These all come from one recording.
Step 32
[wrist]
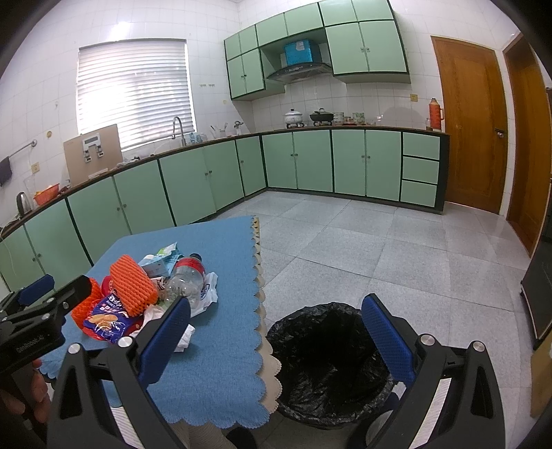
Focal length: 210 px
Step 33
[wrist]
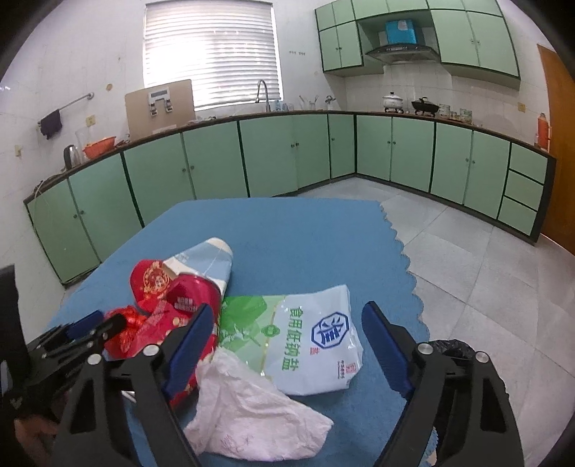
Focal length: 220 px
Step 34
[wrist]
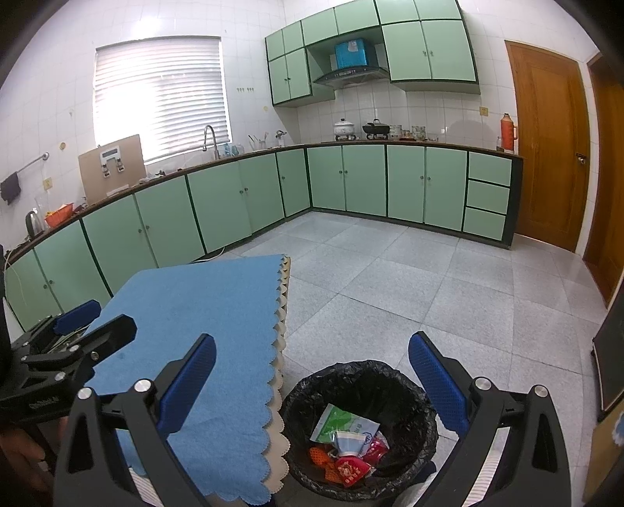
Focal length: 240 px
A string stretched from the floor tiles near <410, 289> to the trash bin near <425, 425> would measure 1.0 m.
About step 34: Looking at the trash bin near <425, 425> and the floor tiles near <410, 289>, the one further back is the floor tiles.
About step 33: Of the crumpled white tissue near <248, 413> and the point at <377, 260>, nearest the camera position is the crumpled white tissue near <248, 413>.
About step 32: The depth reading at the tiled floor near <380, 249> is 1.3 m.
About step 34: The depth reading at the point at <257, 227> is 2.2 m.
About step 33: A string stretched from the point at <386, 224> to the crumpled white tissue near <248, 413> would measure 0.3 m.
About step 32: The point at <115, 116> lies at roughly 1.4 m from the camera.
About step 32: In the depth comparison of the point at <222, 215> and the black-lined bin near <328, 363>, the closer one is the black-lined bin near <328, 363>.
